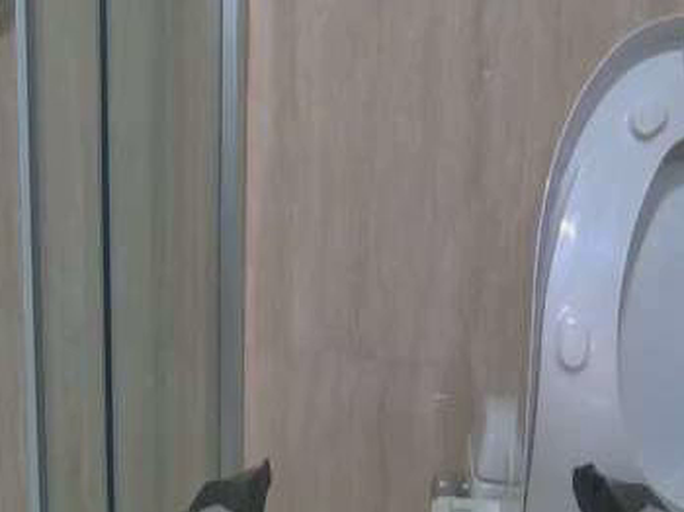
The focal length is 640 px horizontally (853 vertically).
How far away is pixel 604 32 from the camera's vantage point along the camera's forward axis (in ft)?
3.06

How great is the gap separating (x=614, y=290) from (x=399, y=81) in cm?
45.1

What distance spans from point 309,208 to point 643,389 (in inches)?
21.09

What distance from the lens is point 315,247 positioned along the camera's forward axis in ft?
3.33

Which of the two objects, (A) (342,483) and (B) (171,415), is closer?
(B) (171,415)

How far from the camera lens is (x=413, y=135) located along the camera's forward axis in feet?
3.22

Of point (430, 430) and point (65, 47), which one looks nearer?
point (65, 47)

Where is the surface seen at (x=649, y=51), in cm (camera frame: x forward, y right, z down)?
(70.1, 35.2, -17.5)

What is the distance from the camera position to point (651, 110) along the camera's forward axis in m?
0.67

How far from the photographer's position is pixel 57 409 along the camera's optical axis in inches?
25.23

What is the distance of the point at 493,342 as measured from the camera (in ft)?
3.27

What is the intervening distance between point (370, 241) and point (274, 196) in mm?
160

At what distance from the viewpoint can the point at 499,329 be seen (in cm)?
99.4

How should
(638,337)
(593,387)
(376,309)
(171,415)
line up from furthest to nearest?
(376,309), (171,415), (638,337), (593,387)

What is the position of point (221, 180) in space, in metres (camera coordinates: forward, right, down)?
(0.992, -0.181, -0.085)

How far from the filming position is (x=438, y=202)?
38.82 inches

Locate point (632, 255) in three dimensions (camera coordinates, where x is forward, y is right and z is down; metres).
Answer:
(0.667, 0.317, -0.001)

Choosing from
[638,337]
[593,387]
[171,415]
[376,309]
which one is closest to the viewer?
[593,387]

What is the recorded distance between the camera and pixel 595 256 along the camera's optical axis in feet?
2.13

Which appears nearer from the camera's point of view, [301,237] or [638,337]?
[638,337]

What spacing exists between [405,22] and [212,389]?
1.687 ft

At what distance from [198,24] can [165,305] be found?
0.31 metres

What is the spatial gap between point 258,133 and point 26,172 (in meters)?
0.42
